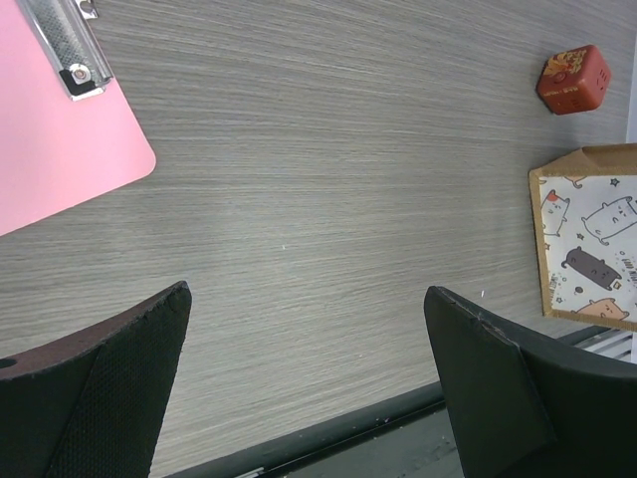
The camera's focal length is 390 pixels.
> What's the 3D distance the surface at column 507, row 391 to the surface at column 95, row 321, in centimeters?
Straight-line distance, the surface at column 507, row 391 to the surface at column 95, row 321: 26.6 cm.
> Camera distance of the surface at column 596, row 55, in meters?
In camera coordinates, the surface at column 596, row 55 has a depth of 0.462 m.
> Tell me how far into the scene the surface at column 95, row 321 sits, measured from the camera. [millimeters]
In camera coordinates, the surface at column 95, row 321 has a depth of 266 mm.
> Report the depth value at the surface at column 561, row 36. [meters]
Looking through the camera, the surface at column 561, row 36 is about 0.516 m away.
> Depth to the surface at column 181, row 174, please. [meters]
Measured from the camera, the surface at column 181, row 174 is 0.286 m away.
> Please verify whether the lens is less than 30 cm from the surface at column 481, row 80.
No.
